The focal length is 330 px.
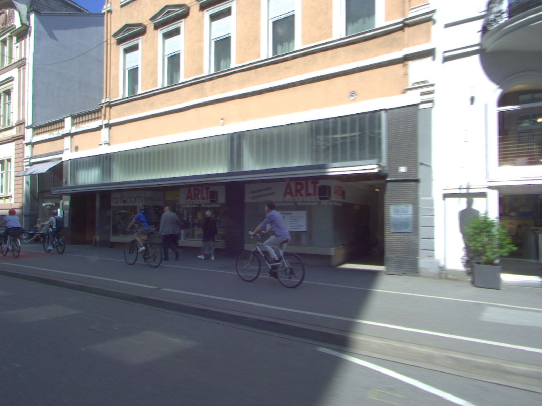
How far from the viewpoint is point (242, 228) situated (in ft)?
37.0

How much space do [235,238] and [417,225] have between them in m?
5.71

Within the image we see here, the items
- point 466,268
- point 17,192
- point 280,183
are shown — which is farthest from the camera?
point 17,192

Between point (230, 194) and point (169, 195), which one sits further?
point (169, 195)

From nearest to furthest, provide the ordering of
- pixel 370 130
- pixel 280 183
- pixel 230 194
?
pixel 370 130, pixel 280 183, pixel 230 194

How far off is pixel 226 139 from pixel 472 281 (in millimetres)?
8686

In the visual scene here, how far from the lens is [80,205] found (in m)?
16.9

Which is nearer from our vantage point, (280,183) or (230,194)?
(280,183)

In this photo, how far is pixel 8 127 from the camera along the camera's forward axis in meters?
20.5

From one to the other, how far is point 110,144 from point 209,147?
550 cm

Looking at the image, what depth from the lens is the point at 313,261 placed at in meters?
10.2

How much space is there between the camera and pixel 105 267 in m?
9.58

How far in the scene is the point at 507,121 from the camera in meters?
12.3

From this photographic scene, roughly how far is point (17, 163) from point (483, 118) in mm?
23438

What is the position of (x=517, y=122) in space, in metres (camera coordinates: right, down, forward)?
(8.71, -2.73, 12.13)

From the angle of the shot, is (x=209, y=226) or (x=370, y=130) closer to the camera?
(x=370, y=130)

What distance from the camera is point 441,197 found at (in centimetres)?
864

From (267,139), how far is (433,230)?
617 centimetres

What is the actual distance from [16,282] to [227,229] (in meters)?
6.10

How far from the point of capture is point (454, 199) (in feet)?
27.7

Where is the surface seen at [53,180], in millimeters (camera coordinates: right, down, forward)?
(-13387, -1348, 20043)

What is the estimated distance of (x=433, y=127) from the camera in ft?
28.5

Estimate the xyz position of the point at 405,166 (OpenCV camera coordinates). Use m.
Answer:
(3.52, -0.90, 8.85)
